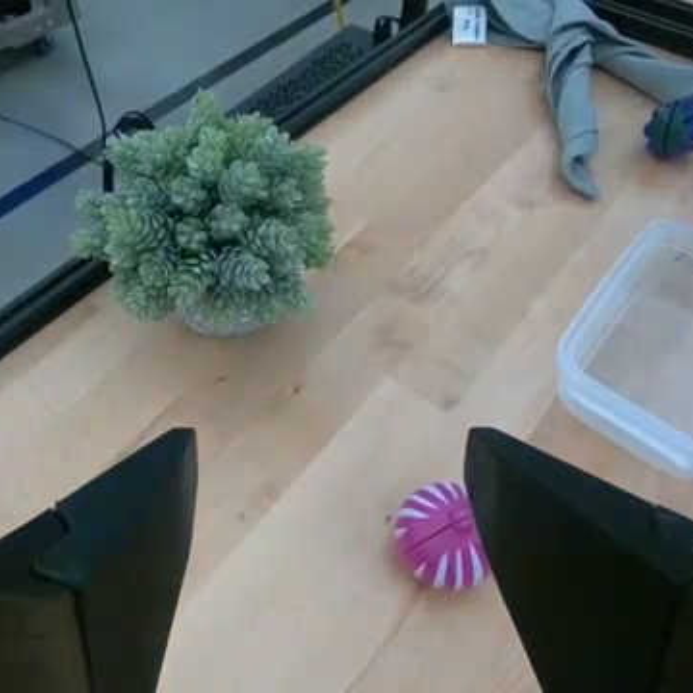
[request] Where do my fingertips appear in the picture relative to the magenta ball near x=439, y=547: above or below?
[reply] The fingertips appear above the magenta ball near x=439, y=547 in the picture.
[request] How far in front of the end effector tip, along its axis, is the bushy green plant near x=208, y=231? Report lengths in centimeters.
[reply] 24 centimeters ahead.
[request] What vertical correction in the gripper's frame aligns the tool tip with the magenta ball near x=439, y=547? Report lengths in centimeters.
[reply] Go 14 centimeters down.
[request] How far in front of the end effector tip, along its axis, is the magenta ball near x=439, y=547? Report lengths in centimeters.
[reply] 16 centimeters ahead.
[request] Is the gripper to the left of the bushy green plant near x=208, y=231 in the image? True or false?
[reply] false
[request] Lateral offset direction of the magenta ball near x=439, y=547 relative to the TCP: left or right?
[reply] Right, judging by the image.
